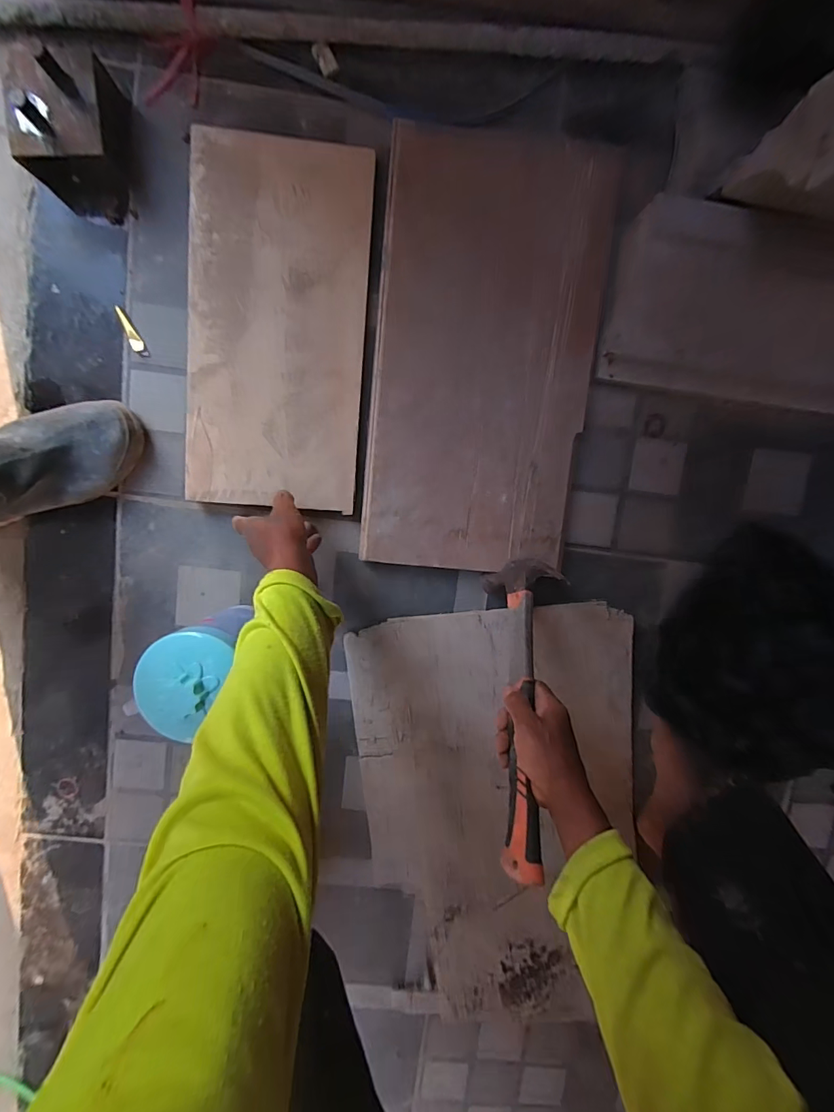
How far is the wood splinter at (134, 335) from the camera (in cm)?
53.8
